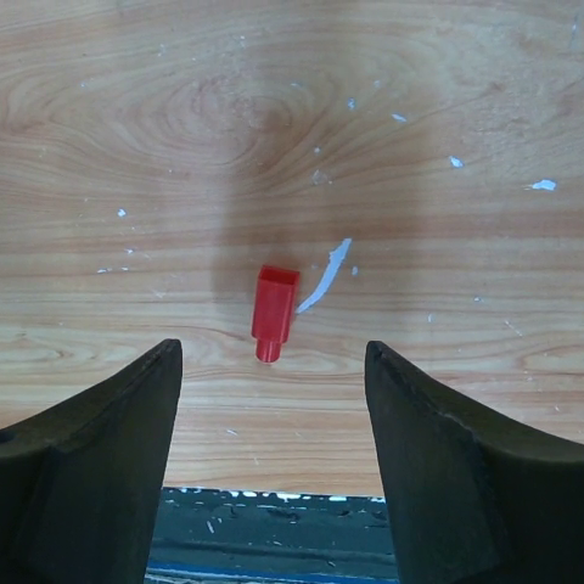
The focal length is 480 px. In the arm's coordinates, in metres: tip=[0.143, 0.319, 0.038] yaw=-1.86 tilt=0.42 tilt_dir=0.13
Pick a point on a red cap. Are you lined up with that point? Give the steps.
Red cap: at (275, 292)
Where the gripper would land: (264, 327)
Gap right in the picture ~ 0.004 m
Gap up in the picture ~ 0.013 m
Picture right, in the arm's axes = (cos(yaw), sin(yaw)) = (cos(-1.86), sin(-1.86)) = (-0.285, -0.958)
Picture up, in the arm's axes = (-sin(yaw), cos(yaw)) = (0.958, -0.285)
Move = gap right * picture right + gap up * picture up = 0.004 * (-0.285, -0.958) + 0.013 * (0.958, -0.285) = (0.011, -0.008) m
Goal = tip + move = (0.143, 0.319) + (0.011, -0.008) = (0.154, 0.311) m
Distance to move = sqrt(0.011**2 + (-0.008)**2) = 0.014 m
Lined up (within 0.02 m)? 0.014 < 0.02, so yes
